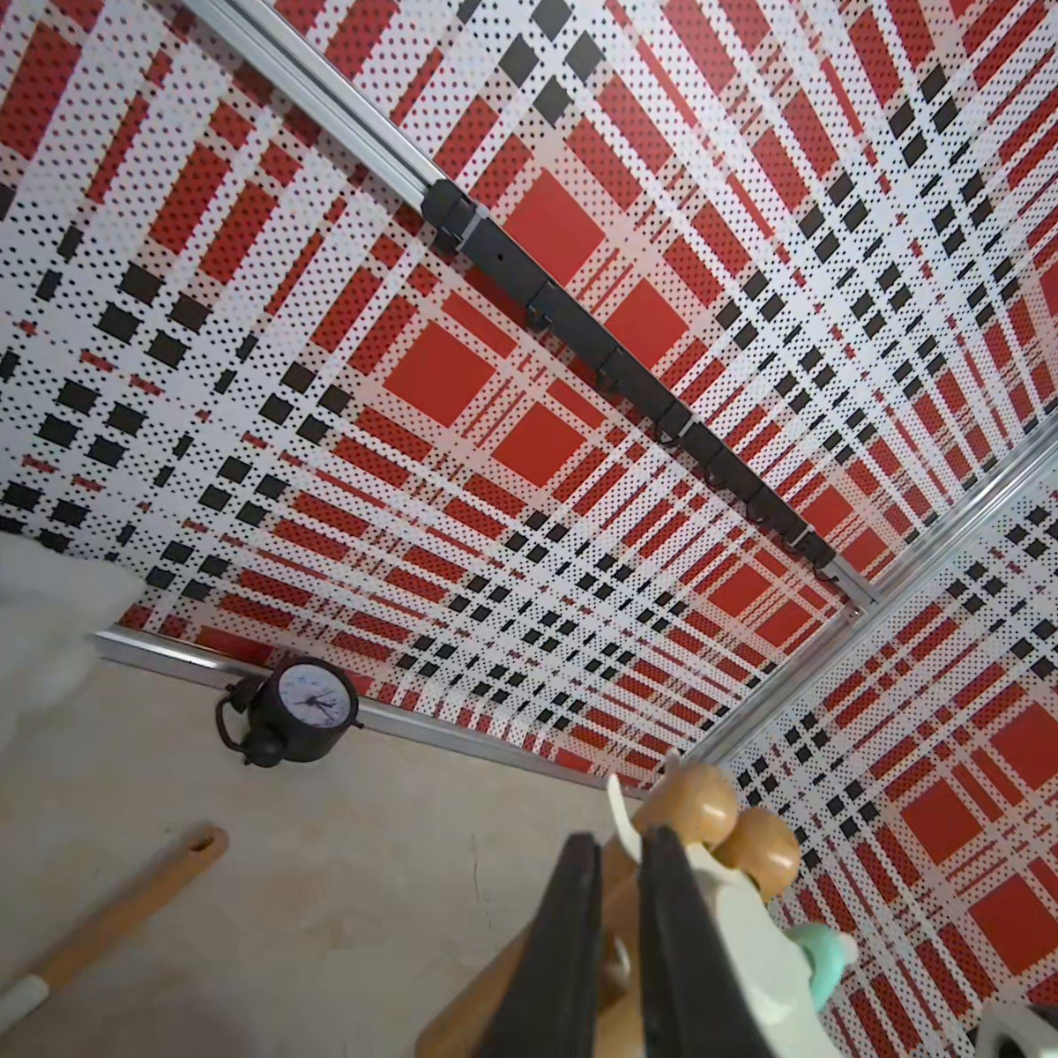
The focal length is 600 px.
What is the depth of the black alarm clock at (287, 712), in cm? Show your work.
Real span ~ 8.4 cm
Edge pixels: (271, 672), (307, 761)
Span in pixels = sqrt((307 - 271)**2 + (761 - 672)**2) = 96 px
Depth = focal length * real span / span in pixels = 600 * 8.4 / 96 = 52.5 cm
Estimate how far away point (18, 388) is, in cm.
42.6
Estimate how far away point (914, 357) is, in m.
0.663
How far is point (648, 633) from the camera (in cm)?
80.2
